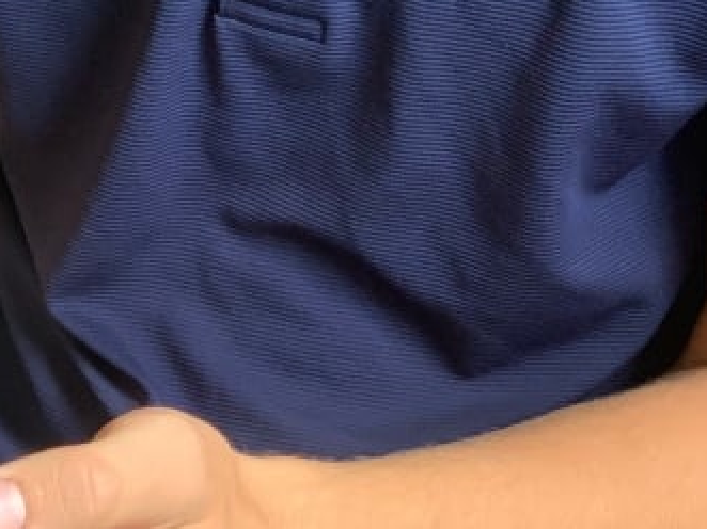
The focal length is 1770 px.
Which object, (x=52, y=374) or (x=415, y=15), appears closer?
(x=415, y=15)

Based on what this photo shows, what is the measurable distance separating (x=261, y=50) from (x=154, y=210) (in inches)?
3.4

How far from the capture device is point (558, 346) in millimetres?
764

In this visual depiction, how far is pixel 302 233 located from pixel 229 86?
7 cm

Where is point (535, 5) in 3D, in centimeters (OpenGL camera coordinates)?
(7, 10, -68)

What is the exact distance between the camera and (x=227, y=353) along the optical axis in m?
0.76

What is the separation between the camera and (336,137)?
714mm

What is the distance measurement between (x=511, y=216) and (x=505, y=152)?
0.03 meters

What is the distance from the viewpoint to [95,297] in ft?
2.53

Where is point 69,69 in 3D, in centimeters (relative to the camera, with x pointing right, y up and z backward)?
(-13, 9, -78)

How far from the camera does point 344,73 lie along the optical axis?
2.31 feet

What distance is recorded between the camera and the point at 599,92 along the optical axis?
0.68 metres

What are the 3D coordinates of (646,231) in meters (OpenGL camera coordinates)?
(0.12, 0.01, -0.74)

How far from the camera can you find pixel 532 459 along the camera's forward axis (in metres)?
0.68

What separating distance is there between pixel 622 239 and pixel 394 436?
13cm

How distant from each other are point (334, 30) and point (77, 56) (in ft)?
0.45

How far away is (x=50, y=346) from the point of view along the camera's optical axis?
81 cm

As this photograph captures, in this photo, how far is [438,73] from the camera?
0.69 meters
